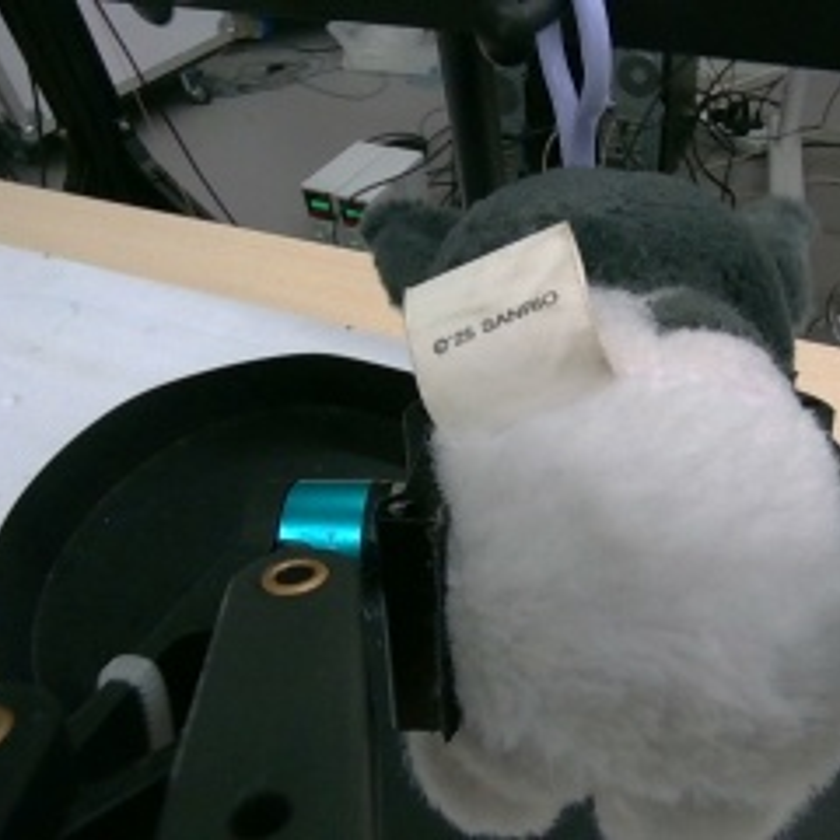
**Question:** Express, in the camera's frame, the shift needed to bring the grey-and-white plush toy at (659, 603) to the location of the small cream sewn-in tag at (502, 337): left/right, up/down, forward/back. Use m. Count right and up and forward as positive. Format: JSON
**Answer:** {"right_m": -0.015, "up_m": 0.025, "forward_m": 0.013}

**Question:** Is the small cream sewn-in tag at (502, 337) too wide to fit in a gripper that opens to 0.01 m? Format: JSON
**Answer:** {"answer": true}

